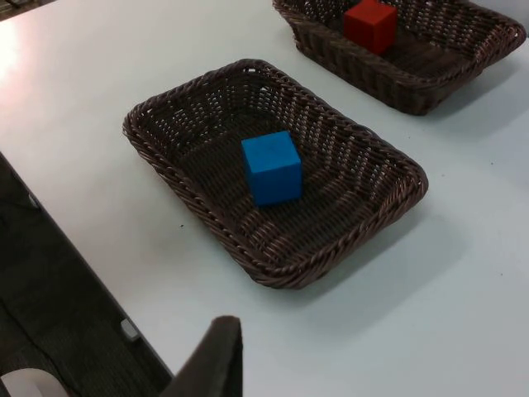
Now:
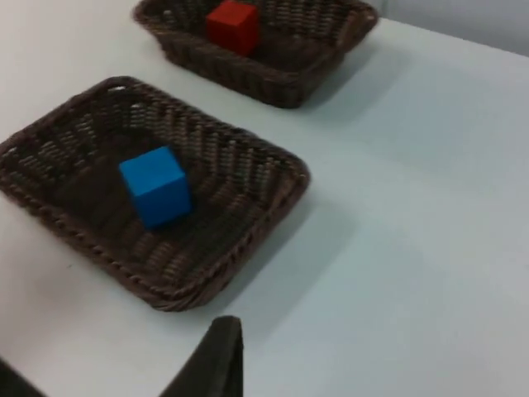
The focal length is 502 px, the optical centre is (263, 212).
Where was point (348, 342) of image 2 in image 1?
[437, 358]
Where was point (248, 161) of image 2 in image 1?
[364, 160]
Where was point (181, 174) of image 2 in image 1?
[297, 161]
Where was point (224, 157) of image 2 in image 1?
[341, 152]
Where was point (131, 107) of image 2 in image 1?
[260, 89]
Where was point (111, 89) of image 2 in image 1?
[244, 70]
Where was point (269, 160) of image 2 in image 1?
[386, 162]
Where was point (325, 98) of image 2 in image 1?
[453, 109]
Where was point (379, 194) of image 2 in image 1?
[495, 217]
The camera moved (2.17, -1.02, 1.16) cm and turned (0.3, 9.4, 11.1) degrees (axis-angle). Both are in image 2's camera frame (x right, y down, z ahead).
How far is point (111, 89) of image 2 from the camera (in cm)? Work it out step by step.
Same point in image 1: (244, 70)
Lens distortion: small
Without the rotation = (244, 70) rotated by (-0.3, -9.4, -11.1) degrees = (133, 84)
Shift in x = 133 − 111 = 22 px
Pixels from centre = 133 − 263 = -130 px
Depth = (focal length × move right − pixels from centre × move ahead) ÷ shift = (502 × 2.17 − (-130) × 1.16) ÷ 22 = (1089.34 − (-150.8)) ÷ 22 = 1240.14 ÷ 22 = 56.4 cm
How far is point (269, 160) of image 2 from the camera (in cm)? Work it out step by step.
Same point in image 1: (386, 162)
Lens distortion: small
Without the rotation = (386, 162) rotated by (-0.3, -9.4, -11.1) degrees = (291, 151)
Shift in x = 291 − 269 = 22 px
Pixels from centre = 291 − 263 = 28 px
Depth = (focal length × move right − pixels from centre × move ahead) ÷ shift = (502 × 2.17 − 28 × 1.16) ÷ 22 = (1089.34 − 32.48) ÷ 22 = 1056.86 ÷ 22 = 48.0 cm
